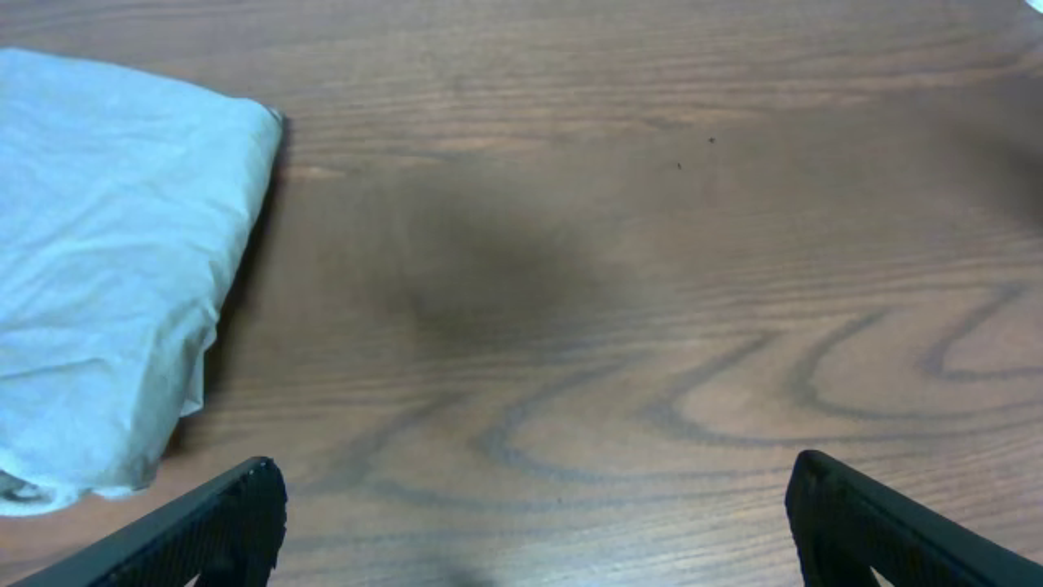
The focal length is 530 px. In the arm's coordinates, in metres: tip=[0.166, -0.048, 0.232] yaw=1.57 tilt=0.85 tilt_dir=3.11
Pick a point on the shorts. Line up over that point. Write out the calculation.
Shorts: at (98, 279)
Spot straight below the gripper: (506, 504)
Gap right in the picture ≈ -0.228 m
Gap up in the picture ≈ 0.111 m
Picture right, in the arm's axes = (cos(yaw), sin(yaw)) = (cos(1.57), sin(1.57)) = (0.001, 1.000)
Picture up, in the arm's axes = (-sin(yaw), cos(yaw)) = (-1.000, 0.001)
Move = gap right * picture right + gap up * picture up = -0.228 * (0.001, 1.000) + 0.111 * (-1.000, 0.001) = (-0.111, -0.228) m
Goal = tip + move = (0.166, -0.048) + (-0.111, -0.228) = (0.055, -0.276) m
Length of the move = sqrt((-0.111)^2 + (-0.228)^2) = 0.254 m
Lined up already (within 0.02 m)? 0.254 >= 0.02, so no
